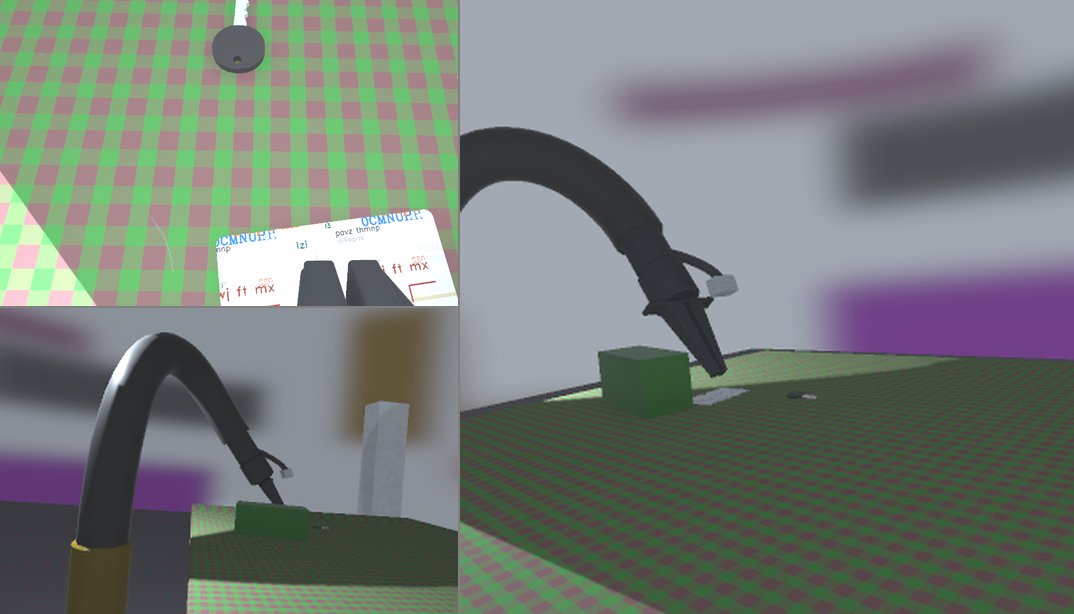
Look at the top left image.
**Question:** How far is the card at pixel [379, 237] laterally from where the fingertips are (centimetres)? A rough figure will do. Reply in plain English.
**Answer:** 2 cm to the right, roughly.

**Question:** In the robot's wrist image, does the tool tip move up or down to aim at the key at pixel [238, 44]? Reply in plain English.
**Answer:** Looks like up.

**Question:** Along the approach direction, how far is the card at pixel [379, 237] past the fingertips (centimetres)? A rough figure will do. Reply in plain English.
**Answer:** 3 cm or so.

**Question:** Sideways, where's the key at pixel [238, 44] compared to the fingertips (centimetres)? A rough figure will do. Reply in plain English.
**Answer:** Roughly 3 cm to the left.

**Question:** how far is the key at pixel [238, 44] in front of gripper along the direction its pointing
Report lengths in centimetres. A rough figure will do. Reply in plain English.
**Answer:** 8 cm or so.

